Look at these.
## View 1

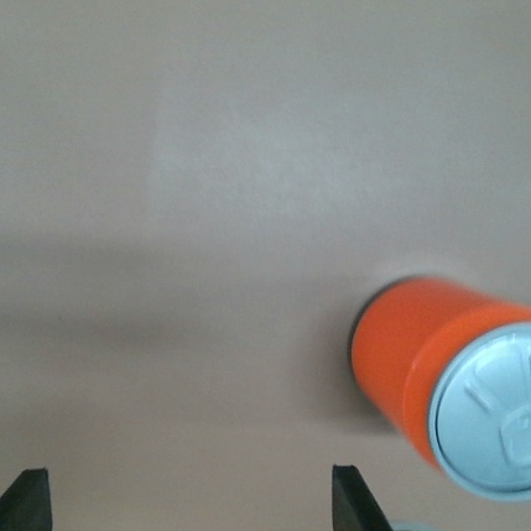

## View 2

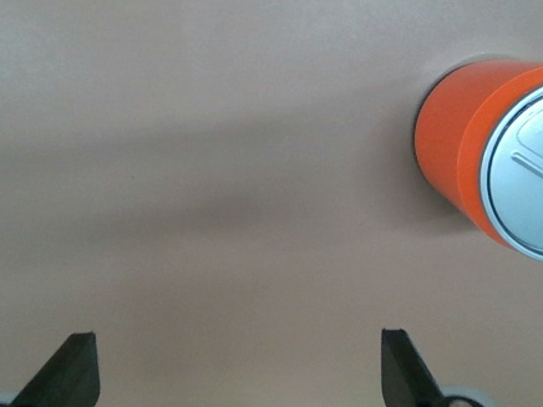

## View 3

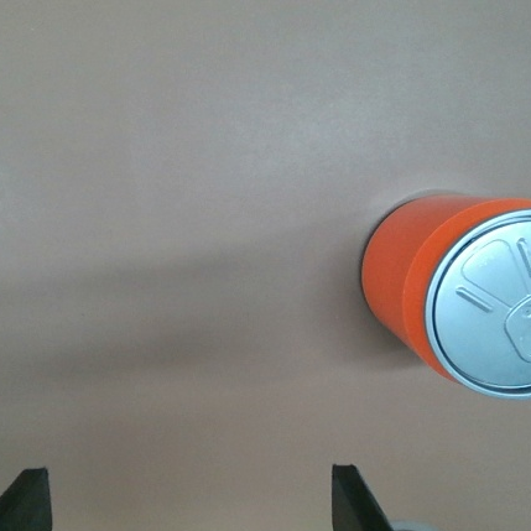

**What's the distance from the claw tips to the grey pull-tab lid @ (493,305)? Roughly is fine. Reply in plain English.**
From the fingertips, the distance to the grey pull-tab lid @ (493,305) comes to 337 millimeters.

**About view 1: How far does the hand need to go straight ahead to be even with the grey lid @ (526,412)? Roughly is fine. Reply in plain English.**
The forward distance from the fingertips along the gripper's axis to the grey lid @ (526,412) is 238 millimeters.

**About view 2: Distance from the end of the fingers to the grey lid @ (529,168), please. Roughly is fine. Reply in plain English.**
The distance from the fingertips to the grey lid @ (529,168) is 330 millimeters.

